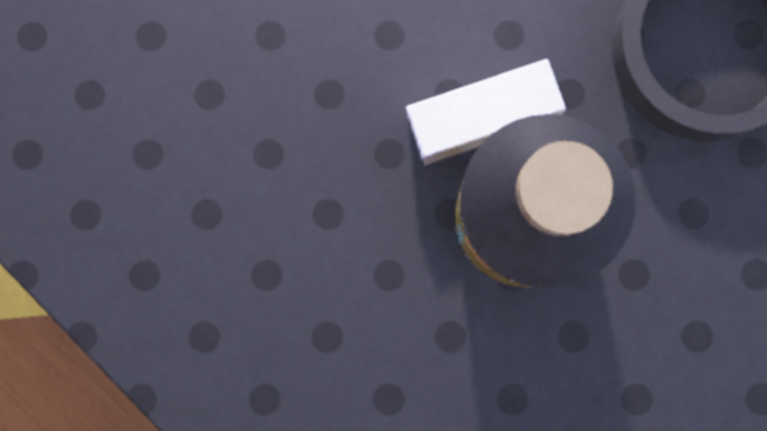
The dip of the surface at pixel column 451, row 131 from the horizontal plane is 0°.
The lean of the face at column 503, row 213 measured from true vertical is 35°.
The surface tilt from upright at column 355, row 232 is 90°.
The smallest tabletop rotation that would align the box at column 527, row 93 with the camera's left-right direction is 19°.
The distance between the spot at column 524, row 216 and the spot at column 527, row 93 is 12 cm.
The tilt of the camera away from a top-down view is 6°.
